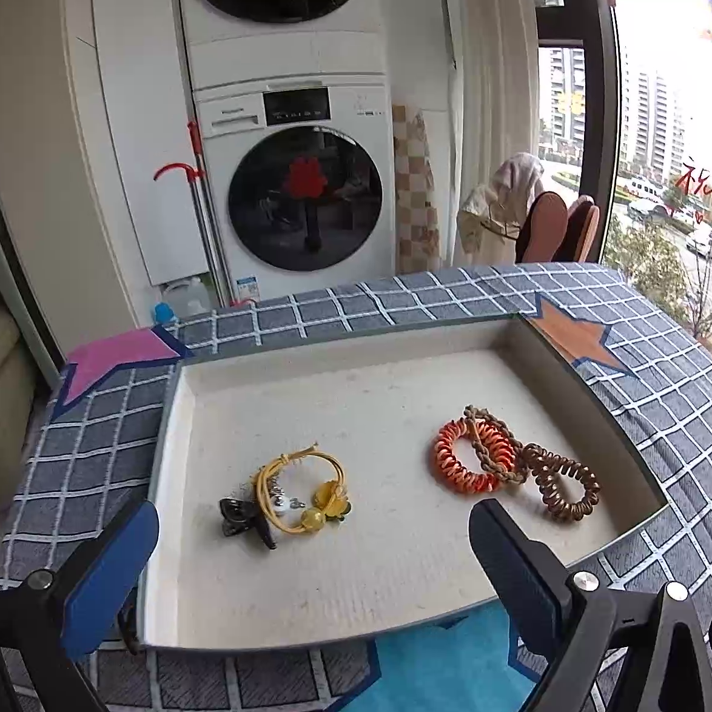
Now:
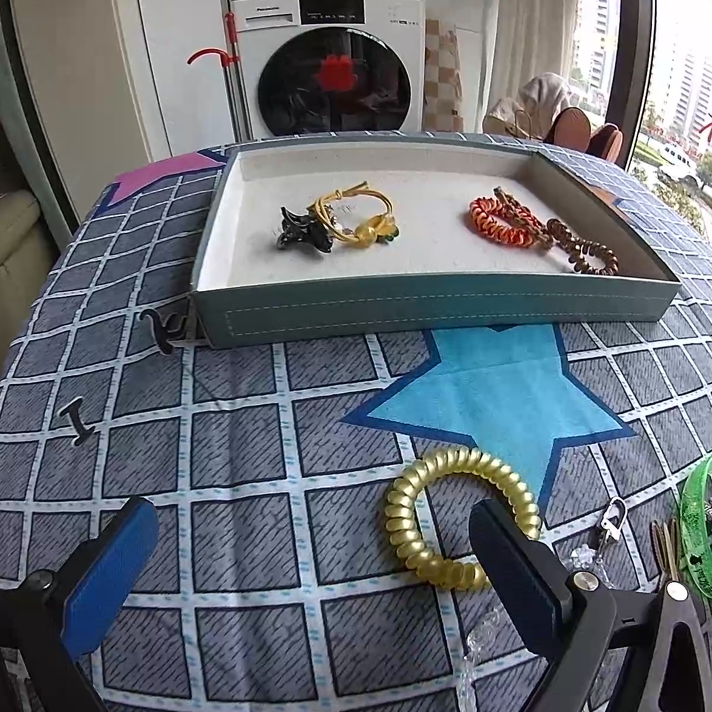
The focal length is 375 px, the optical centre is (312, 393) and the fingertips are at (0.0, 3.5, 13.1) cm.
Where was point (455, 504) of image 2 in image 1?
out of view
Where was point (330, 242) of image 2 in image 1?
[274, 542]
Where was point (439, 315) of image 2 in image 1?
[381, 629]
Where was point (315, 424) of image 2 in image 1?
out of view
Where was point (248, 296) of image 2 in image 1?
[193, 648]
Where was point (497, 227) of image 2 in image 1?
[463, 477]
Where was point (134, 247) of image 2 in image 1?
[89, 487]
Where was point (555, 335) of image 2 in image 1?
[510, 618]
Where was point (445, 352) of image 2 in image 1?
[386, 663]
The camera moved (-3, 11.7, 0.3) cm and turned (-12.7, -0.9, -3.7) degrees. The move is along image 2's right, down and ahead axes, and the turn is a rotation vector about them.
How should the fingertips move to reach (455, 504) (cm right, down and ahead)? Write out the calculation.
In image 1: out of view, so can't triangulate
Depth by eye ≈ 12.3 cm
Right of the camera ≈ 5.1 cm
Down from the camera ≈ 4.0 cm
Offset = (right, down, depth) − fingertips = (5.1, 4.0, 12.3) − (0.0, 3.5, 13.1) = (5.1, 0.5, -0.8) cm
If I closed now, would that point be between the fingertips? no
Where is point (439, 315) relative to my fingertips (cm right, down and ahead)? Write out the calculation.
In image 1: (381, 629)
Lens distortion: too large to triangulate
Depth by eye ≈ 16.4 cm
Right of the camera ≈ 5.8 cm
Down from the camera ≈ -3.6 cm
Offset = (right, down, depth) − fingertips = (5.8, -3.6, 16.4) − (0.0, 3.5, 13.1) = (5.8, -7.1, 3.3) cm
If I closed now, would that point be between the fingertips? no
